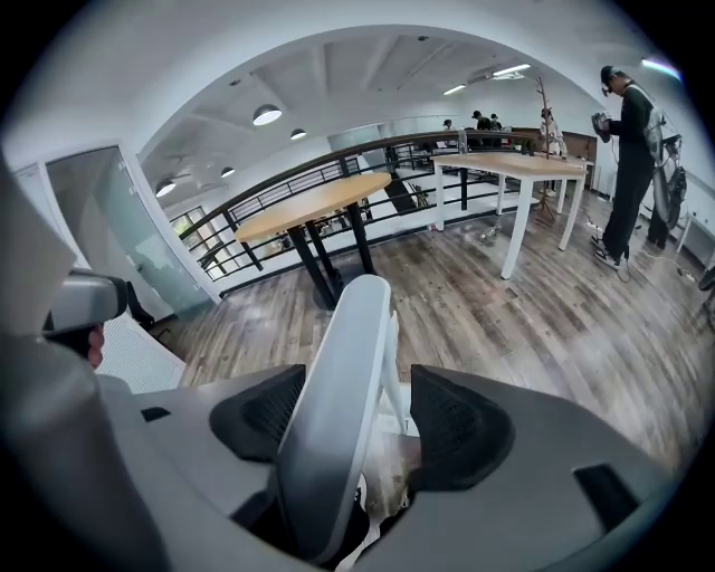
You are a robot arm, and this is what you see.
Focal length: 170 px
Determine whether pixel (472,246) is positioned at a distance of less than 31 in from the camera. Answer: No.
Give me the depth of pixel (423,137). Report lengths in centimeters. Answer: Approx. 125.1 cm.
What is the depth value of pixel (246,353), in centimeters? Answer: Approx. 111.8 cm.
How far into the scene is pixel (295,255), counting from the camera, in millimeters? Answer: Approx. 1967 mm.
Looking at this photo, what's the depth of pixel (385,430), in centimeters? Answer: Approx. 53.6 cm.
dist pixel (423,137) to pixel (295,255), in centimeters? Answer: Approx. 187.9 cm.
